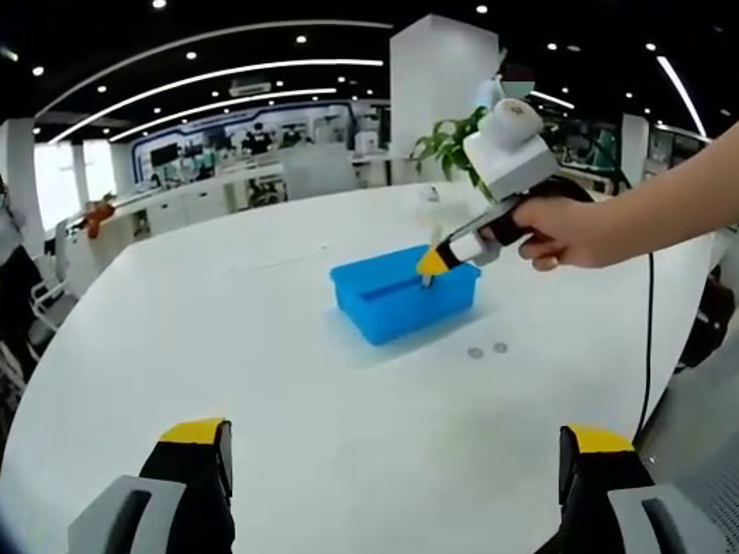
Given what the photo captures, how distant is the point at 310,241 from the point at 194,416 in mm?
479

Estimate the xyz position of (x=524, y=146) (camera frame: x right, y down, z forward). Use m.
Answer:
(0.121, -0.105, 0.197)

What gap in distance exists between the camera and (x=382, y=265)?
42.2 centimetres

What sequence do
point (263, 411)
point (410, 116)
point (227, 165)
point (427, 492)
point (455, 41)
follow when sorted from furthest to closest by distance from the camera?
point (227, 165) > point (410, 116) > point (455, 41) > point (263, 411) > point (427, 492)

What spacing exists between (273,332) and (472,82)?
3238mm

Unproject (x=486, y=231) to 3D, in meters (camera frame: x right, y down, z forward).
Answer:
(0.102, -0.040, 0.244)

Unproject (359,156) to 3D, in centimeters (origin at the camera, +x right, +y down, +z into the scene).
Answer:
(-12.2, -127.3, 296.8)

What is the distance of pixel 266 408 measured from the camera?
0.255m

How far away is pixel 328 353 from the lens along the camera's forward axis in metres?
0.325

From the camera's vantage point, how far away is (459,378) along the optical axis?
0.274 m

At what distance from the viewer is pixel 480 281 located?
1.457ft

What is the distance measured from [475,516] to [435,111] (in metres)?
3.098

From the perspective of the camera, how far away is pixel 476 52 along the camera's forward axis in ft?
7.719

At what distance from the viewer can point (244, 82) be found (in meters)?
4.017

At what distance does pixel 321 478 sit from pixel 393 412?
8.9cm

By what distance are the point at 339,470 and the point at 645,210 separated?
0.310m

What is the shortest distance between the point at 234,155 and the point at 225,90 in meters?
1.253

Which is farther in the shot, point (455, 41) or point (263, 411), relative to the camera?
point (455, 41)

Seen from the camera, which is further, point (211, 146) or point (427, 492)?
point (211, 146)

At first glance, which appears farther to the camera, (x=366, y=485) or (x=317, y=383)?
(x=317, y=383)

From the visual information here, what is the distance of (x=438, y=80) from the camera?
244.0cm

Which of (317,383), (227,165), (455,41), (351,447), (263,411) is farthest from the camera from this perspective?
(227,165)

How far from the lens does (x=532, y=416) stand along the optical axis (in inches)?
8.51
